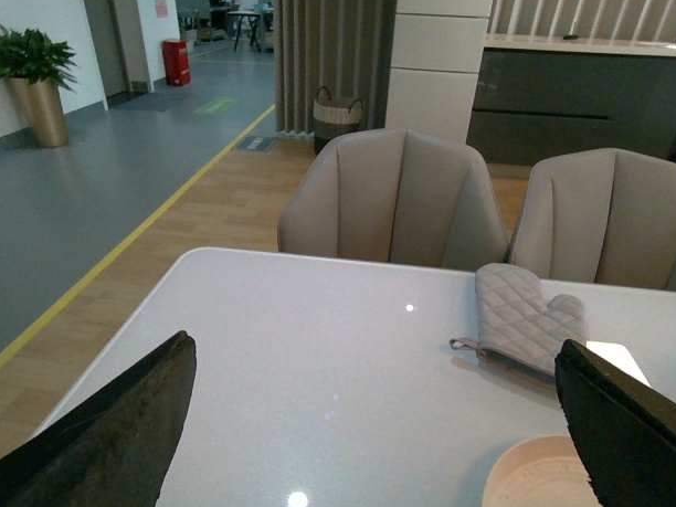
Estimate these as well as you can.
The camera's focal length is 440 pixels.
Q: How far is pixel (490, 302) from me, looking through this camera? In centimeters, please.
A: ~66.0 cm
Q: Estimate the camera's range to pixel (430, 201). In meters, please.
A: ~0.859 m
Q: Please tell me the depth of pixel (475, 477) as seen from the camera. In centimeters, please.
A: ~43.7 cm
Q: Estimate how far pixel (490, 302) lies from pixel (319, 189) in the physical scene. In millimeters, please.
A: ~387 mm
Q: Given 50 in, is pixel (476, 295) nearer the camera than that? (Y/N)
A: Y
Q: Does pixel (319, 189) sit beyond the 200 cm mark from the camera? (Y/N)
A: N
